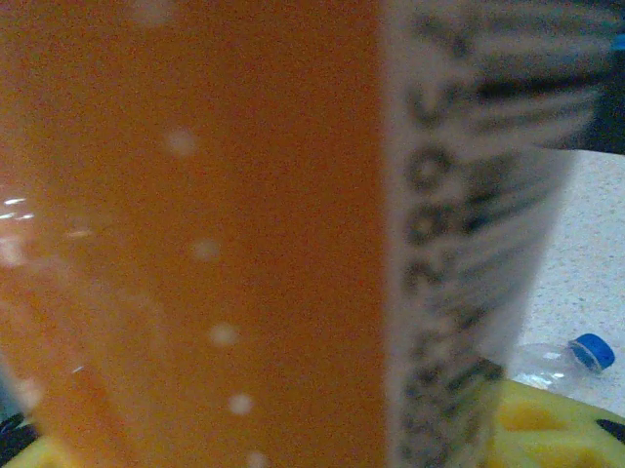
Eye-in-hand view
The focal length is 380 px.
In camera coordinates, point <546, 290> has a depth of 16 inches.
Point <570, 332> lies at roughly 15 inches from the camera.
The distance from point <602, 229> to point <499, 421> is 19 inches.
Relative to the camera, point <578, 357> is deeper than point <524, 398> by 10 inches.
